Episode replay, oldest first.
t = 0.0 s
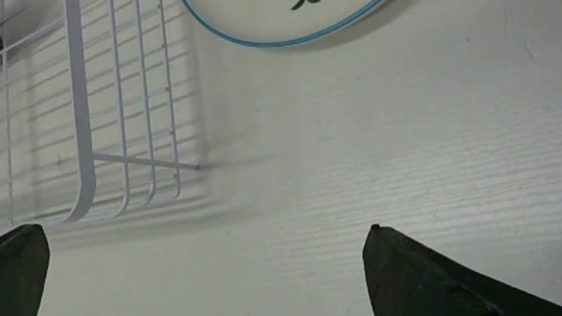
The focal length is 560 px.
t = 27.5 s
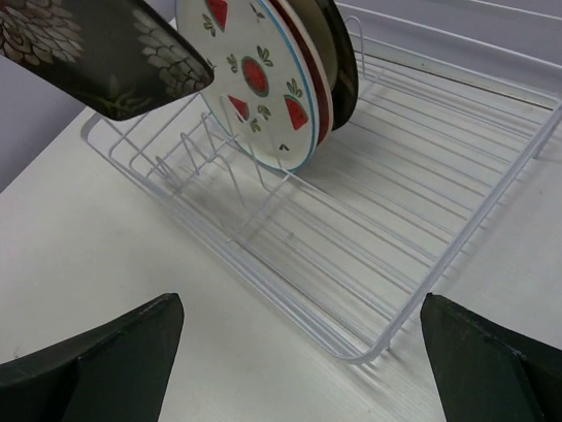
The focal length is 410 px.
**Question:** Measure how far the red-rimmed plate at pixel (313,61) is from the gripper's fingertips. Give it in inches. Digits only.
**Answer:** 9.4

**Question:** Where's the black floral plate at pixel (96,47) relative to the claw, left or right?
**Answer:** left

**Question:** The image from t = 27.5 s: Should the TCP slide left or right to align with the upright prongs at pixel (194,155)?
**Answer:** left

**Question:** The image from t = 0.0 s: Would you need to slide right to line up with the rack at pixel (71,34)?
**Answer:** No.

